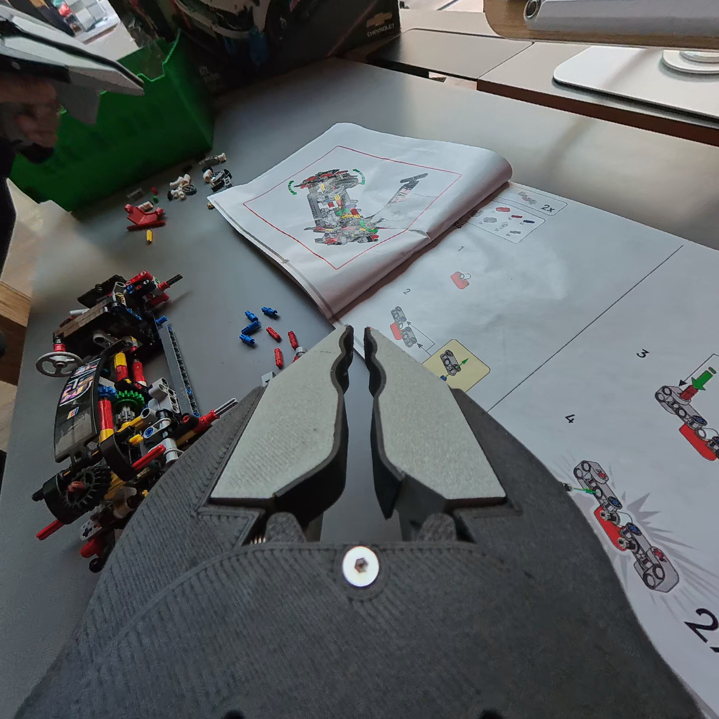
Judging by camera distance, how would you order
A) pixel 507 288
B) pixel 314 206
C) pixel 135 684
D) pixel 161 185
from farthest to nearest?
pixel 161 185
pixel 314 206
pixel 507 288
pixel 135 684

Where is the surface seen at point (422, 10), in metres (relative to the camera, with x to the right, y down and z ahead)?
(0.112, -0.624, 0.539)

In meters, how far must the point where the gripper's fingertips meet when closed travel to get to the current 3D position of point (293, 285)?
0.132

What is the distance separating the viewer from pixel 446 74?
1.290 feet

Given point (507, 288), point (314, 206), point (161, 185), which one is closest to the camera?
point (507, 288)

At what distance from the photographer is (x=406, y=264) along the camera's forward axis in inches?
9.17

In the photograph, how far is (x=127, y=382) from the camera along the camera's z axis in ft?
0.685

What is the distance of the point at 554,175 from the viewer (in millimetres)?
245

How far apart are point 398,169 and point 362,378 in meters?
0.215

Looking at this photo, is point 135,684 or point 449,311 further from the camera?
point 449,311

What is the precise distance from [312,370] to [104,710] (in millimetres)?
79

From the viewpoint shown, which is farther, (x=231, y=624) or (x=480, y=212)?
(x=480, y=212)

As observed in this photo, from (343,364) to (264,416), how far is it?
3.6 cm

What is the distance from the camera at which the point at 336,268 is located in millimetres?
223

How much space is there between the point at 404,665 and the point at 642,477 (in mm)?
151

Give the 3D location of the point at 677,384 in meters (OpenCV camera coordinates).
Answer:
(0.154, 0.012, 0.146)

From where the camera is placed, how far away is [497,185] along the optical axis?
24.2 centimetres

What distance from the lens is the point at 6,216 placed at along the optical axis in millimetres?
363

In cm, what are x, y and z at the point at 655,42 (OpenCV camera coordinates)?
(19.7, -21.0, 20.0)

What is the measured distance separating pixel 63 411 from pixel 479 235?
0.292 m

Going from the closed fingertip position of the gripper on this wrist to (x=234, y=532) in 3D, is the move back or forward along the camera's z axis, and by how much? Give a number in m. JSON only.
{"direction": "back", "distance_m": 0.095}

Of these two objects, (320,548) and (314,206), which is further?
(314,206)

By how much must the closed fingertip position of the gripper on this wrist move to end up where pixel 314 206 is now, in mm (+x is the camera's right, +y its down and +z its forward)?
(-44, -134, 140)

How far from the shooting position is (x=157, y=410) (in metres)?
0.204

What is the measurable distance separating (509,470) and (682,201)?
0.257 metres

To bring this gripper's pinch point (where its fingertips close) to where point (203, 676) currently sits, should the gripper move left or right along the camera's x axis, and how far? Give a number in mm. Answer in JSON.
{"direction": "left", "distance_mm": 20}

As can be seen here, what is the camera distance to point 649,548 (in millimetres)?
121
